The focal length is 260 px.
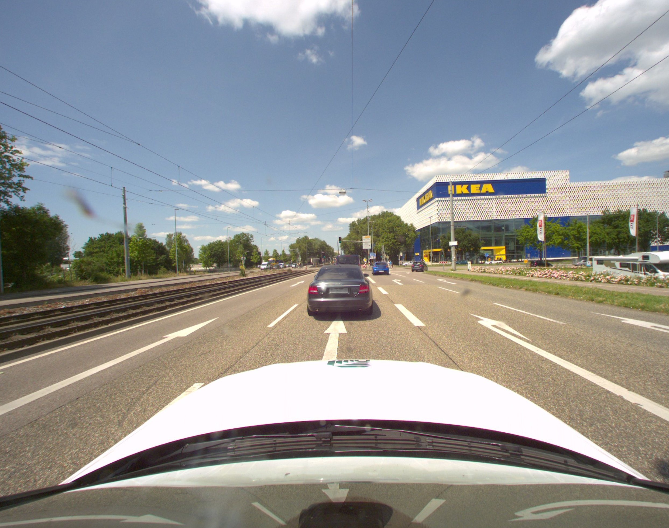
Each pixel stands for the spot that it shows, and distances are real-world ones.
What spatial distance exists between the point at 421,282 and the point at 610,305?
9.95 metres

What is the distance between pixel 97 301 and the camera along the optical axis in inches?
535

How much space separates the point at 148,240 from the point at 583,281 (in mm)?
49397

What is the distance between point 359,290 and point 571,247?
326ft

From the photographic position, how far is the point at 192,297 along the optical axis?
46.9ft

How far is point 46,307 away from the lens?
11518 millimetres

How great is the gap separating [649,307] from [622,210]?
104 metres

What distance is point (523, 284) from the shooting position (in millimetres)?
13223

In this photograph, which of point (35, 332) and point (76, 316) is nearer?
point (35, 332)

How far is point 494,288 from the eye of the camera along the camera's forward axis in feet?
44.0

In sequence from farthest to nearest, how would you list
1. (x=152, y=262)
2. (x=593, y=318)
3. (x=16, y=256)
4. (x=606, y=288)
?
(x=152, y=262), (x=16, y=256), (x=606, y=288), (x=593, y=318)

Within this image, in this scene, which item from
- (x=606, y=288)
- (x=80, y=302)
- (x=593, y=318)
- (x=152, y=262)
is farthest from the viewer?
(x=152, y=262)

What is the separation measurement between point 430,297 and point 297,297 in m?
5.54

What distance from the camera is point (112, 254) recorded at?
7228 cm

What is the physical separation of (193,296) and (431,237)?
59.6 metres

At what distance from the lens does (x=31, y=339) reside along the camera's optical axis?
6033 millimetres

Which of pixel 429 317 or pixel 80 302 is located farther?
pixel 80 302

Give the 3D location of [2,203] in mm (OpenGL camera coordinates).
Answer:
(-25107, 4573, -20873)

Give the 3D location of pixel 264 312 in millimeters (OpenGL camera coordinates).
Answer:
(-2117, -1473, -8159)

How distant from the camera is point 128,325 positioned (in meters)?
6.85

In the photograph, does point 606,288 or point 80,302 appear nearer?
point 606,288

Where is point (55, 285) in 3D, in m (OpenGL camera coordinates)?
(-25.88, -1.94, -25.47)

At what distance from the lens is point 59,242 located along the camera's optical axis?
27.0 m
